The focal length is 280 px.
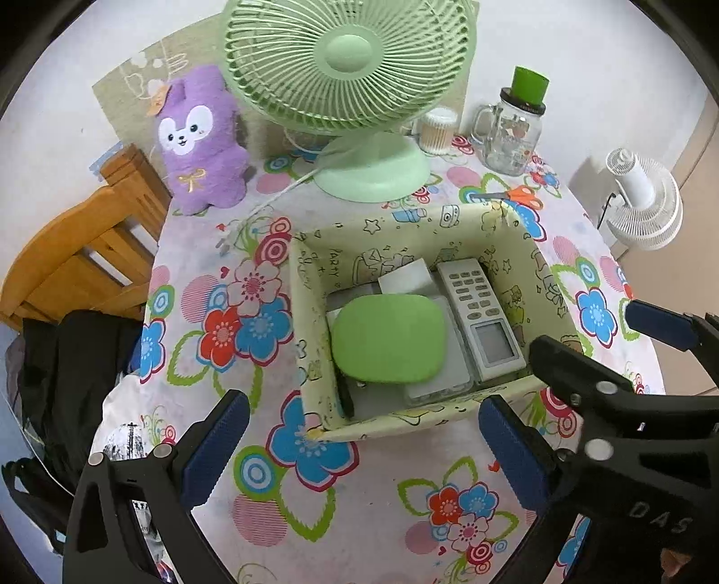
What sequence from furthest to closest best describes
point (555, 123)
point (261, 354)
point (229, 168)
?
point (555, 123) → point (229, 168) → point (261, 354)

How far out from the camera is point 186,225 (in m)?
0.355

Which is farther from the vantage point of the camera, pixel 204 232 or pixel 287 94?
pixel 204 232

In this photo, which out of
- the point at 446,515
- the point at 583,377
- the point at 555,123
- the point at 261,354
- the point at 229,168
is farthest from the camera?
the point at 555,123

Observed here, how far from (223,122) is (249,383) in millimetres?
331

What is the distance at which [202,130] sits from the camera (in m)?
0.256

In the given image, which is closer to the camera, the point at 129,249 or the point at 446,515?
the point at 446,515

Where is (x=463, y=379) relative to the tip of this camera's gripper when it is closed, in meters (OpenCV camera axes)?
(0.080, 0.017, 0.072)

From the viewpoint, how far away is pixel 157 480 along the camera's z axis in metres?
0.051

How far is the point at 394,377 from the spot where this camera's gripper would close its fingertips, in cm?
8.1

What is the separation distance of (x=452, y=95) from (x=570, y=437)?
0.540 meters

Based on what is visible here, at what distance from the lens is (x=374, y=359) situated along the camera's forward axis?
0.214 metres

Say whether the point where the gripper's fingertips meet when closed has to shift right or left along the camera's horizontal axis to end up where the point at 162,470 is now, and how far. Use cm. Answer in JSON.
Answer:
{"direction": "left", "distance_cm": 5.9}

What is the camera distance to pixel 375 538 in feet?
0.624

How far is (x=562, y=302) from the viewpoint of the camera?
17.0 cm

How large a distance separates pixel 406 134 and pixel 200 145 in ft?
1.131

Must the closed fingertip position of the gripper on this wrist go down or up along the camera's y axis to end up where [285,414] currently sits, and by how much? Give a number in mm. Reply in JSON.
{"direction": "down", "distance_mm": 61}

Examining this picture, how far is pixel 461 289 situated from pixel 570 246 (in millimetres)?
238

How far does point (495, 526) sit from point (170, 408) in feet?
1.194

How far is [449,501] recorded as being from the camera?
201mm

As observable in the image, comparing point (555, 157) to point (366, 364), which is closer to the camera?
point (366, 364)

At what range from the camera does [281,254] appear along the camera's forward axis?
31.7 cm

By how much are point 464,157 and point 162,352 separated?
0.535 meters

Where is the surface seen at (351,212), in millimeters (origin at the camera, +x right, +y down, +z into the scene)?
(-14, -131, 341)

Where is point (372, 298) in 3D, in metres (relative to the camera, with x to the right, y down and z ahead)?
(0.009, -0.013, 0.234)

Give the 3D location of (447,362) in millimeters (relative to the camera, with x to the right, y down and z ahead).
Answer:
(67, 39, 209)

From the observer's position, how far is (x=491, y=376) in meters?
0.198
